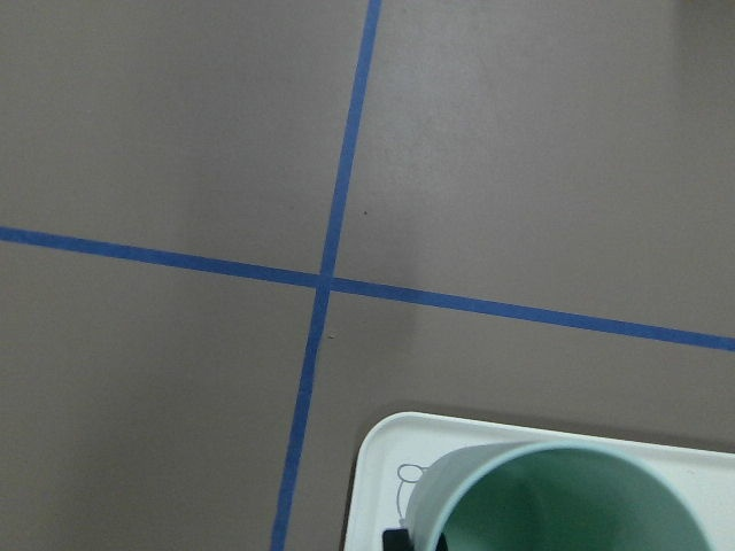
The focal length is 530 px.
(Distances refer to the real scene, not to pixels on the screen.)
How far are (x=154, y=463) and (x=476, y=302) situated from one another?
0.236 metres

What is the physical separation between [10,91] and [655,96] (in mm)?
476

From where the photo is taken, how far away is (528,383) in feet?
1.197

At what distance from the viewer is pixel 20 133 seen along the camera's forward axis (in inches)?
14.28

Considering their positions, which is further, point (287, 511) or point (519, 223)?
point (519, 223)

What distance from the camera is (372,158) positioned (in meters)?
0.383

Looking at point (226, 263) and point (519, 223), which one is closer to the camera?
point (226, 263)

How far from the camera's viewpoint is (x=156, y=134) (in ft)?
1.219

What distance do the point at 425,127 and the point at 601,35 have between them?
0.547 feet

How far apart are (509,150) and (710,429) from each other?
0.244 meters

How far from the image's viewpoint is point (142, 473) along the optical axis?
332mm

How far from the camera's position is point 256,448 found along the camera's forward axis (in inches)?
13.42

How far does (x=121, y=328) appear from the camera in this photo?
1.136 ft

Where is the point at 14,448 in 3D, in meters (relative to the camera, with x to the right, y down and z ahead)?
(-0.220, 0.109, 0.328)

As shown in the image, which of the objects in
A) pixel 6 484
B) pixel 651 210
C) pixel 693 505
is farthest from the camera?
pixel 651 210

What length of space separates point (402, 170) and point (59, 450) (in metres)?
0.291

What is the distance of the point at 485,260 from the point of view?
37.8cm

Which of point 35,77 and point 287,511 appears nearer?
point 287,511

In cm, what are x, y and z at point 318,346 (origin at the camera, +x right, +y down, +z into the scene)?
(-3.3, 4.9, 35.6)

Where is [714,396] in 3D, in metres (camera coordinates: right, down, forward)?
(0.247, 0.088, 0.376)

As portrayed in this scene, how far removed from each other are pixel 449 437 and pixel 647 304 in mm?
174

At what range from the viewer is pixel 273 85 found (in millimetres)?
386

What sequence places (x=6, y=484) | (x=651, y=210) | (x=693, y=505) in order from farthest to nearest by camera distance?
(x=651, y=210)
(x=693, y=505)
(x=6, y=484)
